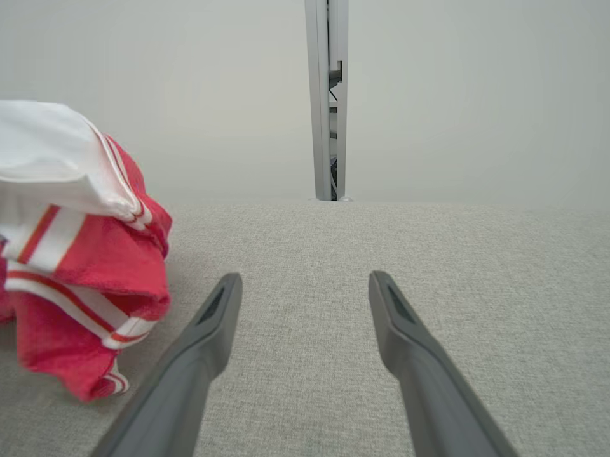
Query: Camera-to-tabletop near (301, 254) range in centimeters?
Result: 28.7
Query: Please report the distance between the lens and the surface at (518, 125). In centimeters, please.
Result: 58.2
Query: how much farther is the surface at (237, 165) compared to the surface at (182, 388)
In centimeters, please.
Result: 63.6
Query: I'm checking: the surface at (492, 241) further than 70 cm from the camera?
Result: nope
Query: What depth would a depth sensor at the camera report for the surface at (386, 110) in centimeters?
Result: 61.2
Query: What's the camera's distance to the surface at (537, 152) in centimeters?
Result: 59.7
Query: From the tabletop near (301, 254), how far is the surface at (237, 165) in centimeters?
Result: 46.5
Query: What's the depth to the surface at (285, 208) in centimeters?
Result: 39.2
